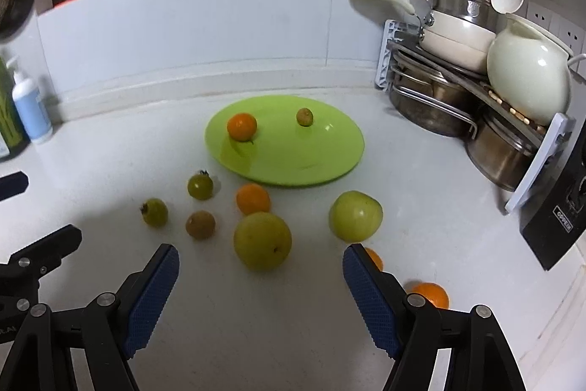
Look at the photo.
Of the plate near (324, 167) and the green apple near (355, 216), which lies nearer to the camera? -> green apple
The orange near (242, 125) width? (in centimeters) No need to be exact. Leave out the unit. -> 4
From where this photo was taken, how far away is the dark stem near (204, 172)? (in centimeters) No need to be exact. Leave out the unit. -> 28
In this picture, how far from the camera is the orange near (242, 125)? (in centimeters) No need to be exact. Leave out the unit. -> 33
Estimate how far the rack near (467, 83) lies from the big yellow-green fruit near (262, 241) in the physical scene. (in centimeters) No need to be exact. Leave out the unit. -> 37
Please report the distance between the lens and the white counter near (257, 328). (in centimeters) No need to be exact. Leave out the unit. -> 18
